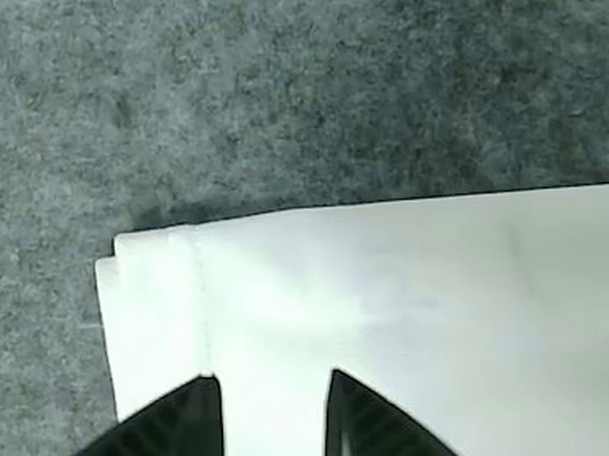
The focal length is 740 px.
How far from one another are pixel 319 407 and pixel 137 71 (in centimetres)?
9.8

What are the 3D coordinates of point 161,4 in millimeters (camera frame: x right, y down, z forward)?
(-36, -56, 187)

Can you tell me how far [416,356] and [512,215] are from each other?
4.3 centimetres

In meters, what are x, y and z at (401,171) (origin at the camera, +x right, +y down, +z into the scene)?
(0.024, -0.014, 0.189)

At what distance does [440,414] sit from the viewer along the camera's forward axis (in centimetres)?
19.1

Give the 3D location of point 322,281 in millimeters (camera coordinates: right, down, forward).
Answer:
(5, 14, 190)

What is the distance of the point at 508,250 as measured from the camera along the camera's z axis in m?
0.19

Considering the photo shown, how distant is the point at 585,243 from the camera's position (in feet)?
0.62

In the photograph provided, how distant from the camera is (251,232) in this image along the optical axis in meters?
0.19

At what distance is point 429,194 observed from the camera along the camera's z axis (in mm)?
189

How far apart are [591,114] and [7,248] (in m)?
0.15

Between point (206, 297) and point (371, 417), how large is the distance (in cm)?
8.3

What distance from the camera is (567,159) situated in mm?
189

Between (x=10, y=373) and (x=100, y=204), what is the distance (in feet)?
0.17

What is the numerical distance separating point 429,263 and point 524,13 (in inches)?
2.54

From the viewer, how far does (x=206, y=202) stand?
0.622ft

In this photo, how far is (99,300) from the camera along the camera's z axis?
0.19 metres

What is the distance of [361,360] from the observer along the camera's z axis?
7.52 inches
